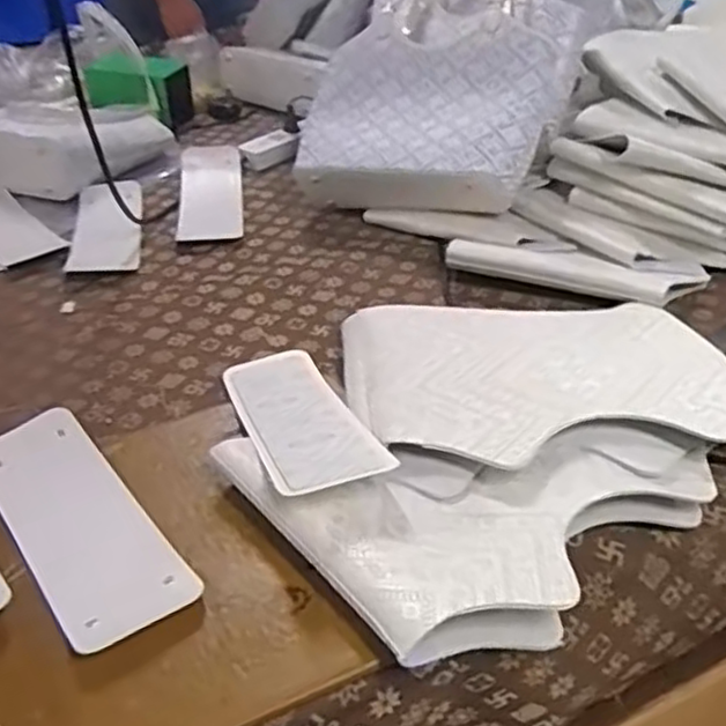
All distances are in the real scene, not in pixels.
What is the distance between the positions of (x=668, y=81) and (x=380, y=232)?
0.438 metres

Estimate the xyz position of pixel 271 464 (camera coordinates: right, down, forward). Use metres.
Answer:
(-0.067, 0.073, 0.576)

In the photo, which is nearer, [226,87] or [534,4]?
[534,4]

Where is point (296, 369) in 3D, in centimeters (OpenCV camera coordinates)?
(-6.2, 0.5, 73.5)

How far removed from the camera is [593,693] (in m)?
0.581

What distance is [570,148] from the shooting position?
0.953 m

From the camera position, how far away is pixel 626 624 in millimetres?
563

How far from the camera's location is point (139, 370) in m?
0.779

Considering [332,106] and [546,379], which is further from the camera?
[332,106]

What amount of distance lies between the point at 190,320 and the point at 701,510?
53.2 centimetres

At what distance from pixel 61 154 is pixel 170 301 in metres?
0.360

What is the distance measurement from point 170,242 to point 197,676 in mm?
635

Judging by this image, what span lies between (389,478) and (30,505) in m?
0.277

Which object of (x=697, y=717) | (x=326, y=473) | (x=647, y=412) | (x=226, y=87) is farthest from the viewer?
(x=226, y=87)

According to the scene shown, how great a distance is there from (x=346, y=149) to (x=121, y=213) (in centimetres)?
32.3

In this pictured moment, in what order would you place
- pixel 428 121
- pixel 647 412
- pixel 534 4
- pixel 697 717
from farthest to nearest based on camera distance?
pixel 534 4 > pixel 428 121 > pixel 697 717 > pixel 647 412

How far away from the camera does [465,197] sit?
94.0cm

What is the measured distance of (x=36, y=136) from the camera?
1096mm

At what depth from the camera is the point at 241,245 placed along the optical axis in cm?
98.6

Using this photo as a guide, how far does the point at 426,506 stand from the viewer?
570 millimetres

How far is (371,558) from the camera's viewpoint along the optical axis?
0.510m

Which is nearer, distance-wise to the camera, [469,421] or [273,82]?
[469,421]

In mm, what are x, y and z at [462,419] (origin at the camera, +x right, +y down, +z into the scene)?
(79, 44, 622)
